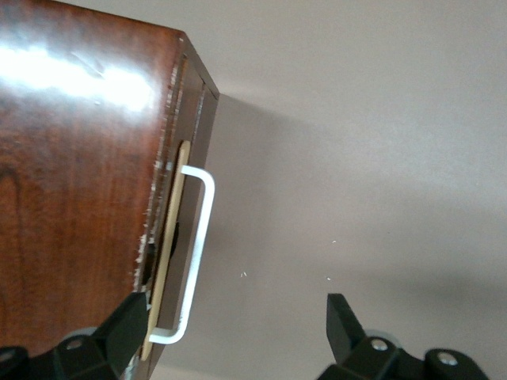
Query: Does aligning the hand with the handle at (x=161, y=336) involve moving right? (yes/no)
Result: no
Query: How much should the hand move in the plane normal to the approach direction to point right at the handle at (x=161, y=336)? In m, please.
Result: left 0.077, down 0.079
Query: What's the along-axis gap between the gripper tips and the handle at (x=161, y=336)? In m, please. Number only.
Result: 0.109
